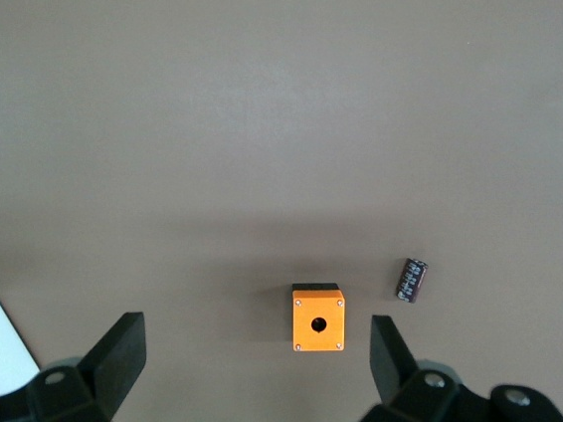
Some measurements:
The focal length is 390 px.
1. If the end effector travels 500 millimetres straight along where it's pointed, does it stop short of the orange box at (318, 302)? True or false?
False.
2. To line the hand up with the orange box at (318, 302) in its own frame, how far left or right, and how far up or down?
58 millimetres to the right, 146 millimetres down.
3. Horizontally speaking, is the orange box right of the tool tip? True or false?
True.
